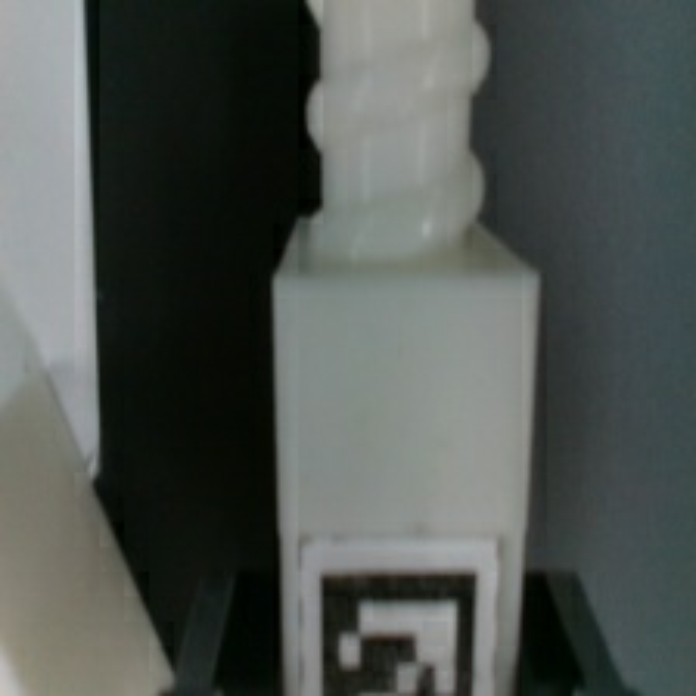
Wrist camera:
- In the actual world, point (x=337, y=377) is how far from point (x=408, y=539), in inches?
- Estimated: 0.6 inches.
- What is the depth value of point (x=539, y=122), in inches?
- I'd say 3.9 inches.
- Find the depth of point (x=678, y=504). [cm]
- Estimated at 11.5 centimetres.
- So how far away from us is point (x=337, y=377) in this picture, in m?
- Somewhere near 0.060 metres.
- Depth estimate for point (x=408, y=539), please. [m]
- Its depth is about 0.064 metres.
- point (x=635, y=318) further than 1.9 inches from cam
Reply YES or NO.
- YES
